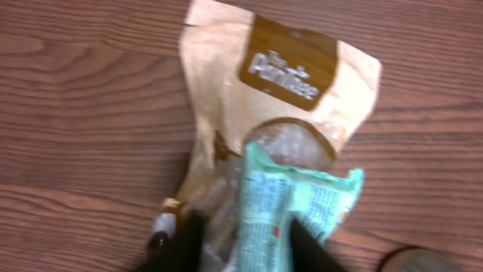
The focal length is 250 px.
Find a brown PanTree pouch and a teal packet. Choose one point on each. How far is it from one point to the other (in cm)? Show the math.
Brown PanTree pouch: pixel (284, 83), depth ≈ 17.8 cm
Teal packet: pixel (287, 192), depth ≈ 13.7 cm
Difference in the image plane ≈ 7.0 cm
Depth difference = 17.8 − 13.7 = 4.1 cm
Distance = √(difference in the image plane² + depth difference²) = √(7.0² + 4.1²) = 8.1 cm
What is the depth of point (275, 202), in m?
0.138
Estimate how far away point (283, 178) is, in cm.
13.8
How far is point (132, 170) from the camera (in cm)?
20.3
